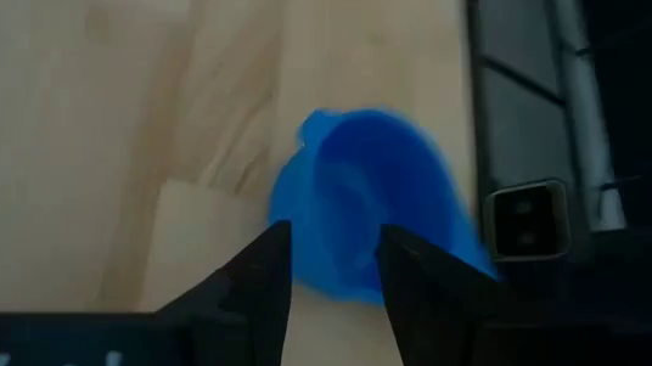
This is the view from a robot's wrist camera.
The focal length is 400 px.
Pixel (454, 263) further away than pixel (433, 66)? (yes/no)
No.
Of the two, pixel (125, 206) and pixel (456, 276), which is closest to the camera? Reply in plain English.
Of the two, pixel (125, 206) and pixel (456, 276), the one nearest the camera is pixel (456, 276).
Is pixel (49, 248) less than 20 cm out from the lens? (yes/no)
Yes.
Could you work out the distance between pixel (49, 248) and pixel (55, 135)? Give it in centimeters. Reply in plain English.
Pixel (49, 248) and pixel (55, 135) sit about 4.3 cm from each other.
If you stretched a string from pixel (433, 66) straight to pixel (456, 276), how long would it be? Give it in centimeters. Reply in plain English.
The distance from pixel (433, 66) to pixel (456, 276) is 23.1 cm.
Is the camera more than 22 cm away from pixel (322, 118)? (yes/no)
No.
